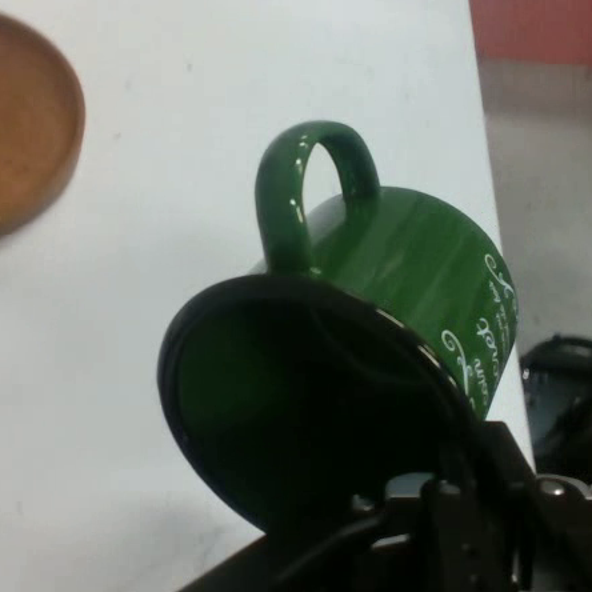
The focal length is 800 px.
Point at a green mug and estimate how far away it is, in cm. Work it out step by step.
Location: (319, 374)
Endpoints: (216, 492), (438, 200)
Apparent span = √((438 − 216)² + (492 − 200)²) = 367 px
True span ≈ 9.7 cm
Distance = focal length × true span ÷ apparent span = 800 × 9.7 ÷ 367 = 21.1 cm
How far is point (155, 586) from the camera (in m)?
0.33
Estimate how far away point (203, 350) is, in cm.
19.8
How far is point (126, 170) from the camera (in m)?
0.42
